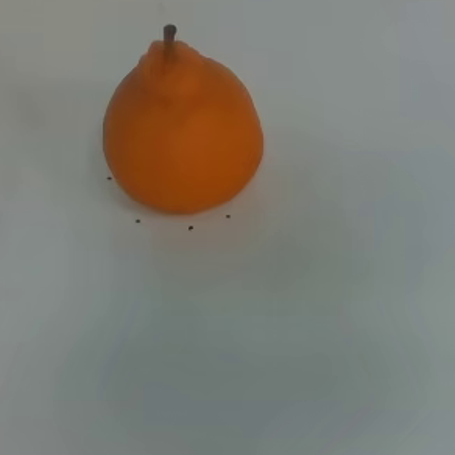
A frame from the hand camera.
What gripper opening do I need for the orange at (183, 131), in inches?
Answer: Close to 3.2 inches.
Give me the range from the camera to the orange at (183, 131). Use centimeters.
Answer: Maybe 46.1 centimeters.
